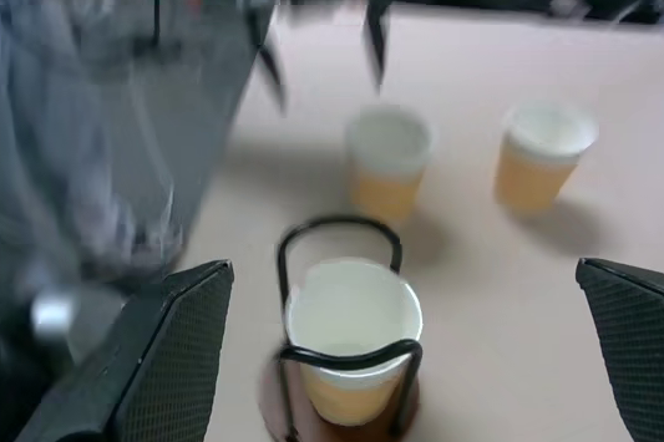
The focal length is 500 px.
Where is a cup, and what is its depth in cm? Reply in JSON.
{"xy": [550, 136], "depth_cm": 43.7}
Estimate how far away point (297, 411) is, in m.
0.312
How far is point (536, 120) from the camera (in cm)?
44.2
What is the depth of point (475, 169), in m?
0.485
